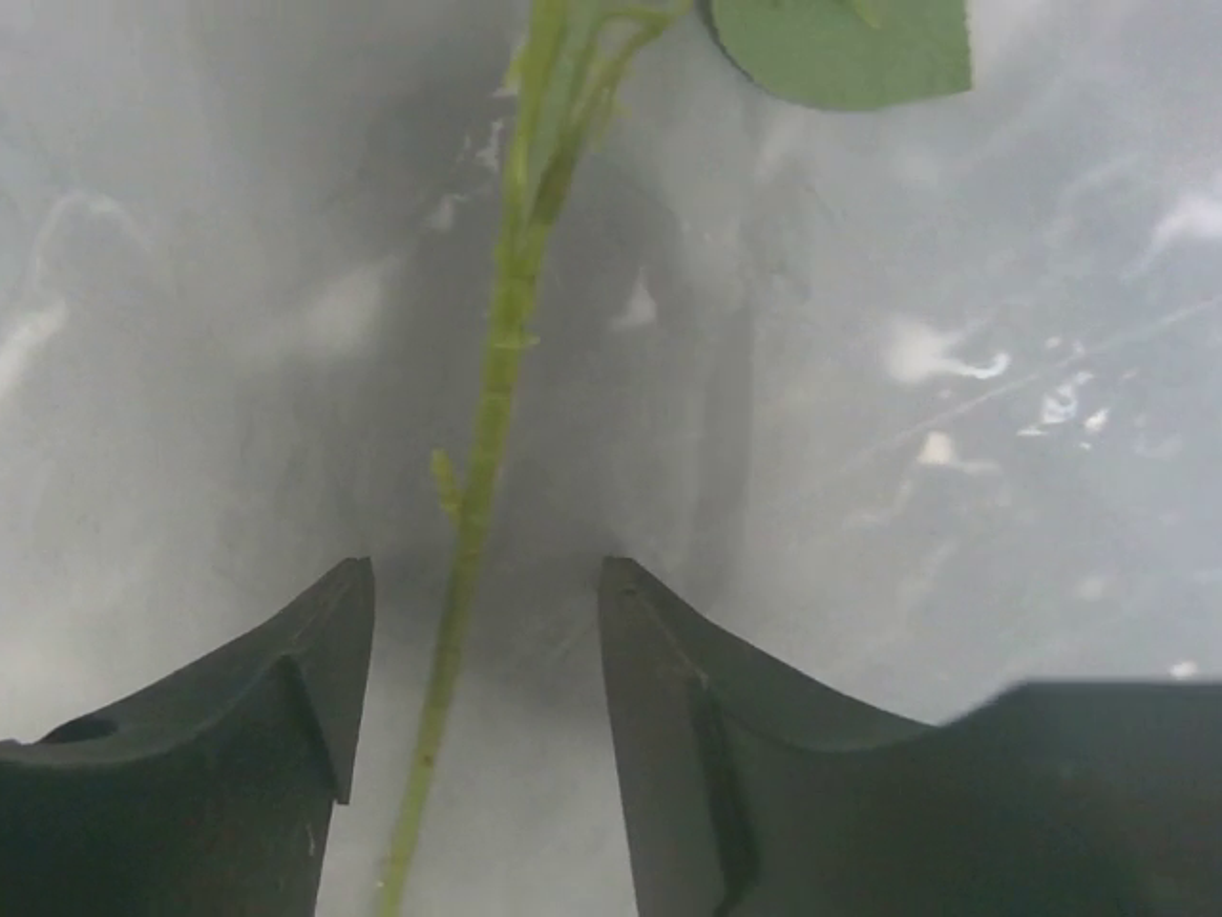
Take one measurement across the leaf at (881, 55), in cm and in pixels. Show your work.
Physical size ≈ 3.4 cm
Edges: (728, 55), (969, 55)
Apparent size = 969 - 728 = 241 px
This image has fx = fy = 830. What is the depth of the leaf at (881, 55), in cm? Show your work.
Depth = focal length * physical size / apparent size = 830 * 3.4 / 241 = 11.7 cm
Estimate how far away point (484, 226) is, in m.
0.134
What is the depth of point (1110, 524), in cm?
14.3
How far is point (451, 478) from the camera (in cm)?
14.7
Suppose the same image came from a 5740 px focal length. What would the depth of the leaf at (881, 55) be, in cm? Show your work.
Depth = focal length * physical size / apparent size = 5740 * 3.4 / 241 = 81.0 cm
